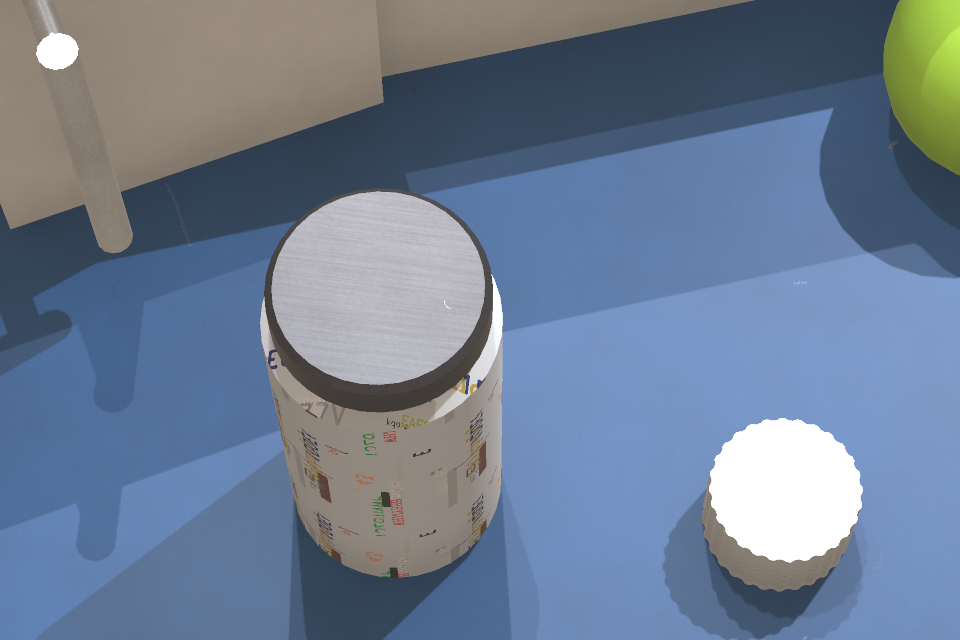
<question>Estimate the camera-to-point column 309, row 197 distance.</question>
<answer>~791 mm</answer>
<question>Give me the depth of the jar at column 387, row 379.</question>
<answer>~613 mm</answer>
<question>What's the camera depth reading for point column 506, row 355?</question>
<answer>~768 mm</answer>
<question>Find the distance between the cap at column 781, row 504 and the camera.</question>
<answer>~720 mm</answer>
